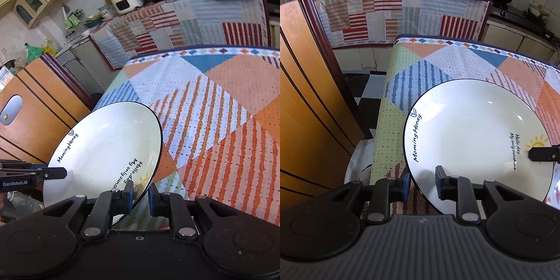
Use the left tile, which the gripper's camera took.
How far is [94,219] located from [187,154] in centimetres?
15.0

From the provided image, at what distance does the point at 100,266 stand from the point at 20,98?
509mm

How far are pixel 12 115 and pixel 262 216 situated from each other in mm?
577

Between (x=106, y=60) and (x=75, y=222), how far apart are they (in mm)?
1578

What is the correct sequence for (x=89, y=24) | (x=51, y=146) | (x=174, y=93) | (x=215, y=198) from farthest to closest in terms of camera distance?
(x=89, y=24) > (x=51, y=146) > (x=174, y=93) > (x=215, y=198)

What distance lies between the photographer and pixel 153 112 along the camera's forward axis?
182 millimetres

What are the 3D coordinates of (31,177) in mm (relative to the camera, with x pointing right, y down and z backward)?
(-138, 46, -167)

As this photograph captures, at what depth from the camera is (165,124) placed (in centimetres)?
23.2

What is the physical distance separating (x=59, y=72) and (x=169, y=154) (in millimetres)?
425

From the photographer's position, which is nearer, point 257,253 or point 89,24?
point 257,253

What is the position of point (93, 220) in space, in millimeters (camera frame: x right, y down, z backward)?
(-21, 35, -63)

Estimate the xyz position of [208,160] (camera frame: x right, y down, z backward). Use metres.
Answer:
(0.079, 0.023, -0.173)

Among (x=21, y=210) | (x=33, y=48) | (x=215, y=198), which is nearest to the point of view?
(x=215, y=198)

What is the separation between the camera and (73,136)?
0.25 m

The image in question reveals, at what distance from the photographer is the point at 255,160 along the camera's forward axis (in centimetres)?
14.3

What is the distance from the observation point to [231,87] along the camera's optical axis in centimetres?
20.9

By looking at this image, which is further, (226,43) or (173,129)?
(226,43)

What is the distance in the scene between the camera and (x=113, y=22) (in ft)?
3.34

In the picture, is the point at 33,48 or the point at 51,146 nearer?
the point at 51,146

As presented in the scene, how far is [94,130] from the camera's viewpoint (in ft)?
0.82

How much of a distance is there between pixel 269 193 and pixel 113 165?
0.19m

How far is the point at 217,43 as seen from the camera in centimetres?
82.5

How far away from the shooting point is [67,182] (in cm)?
22.0
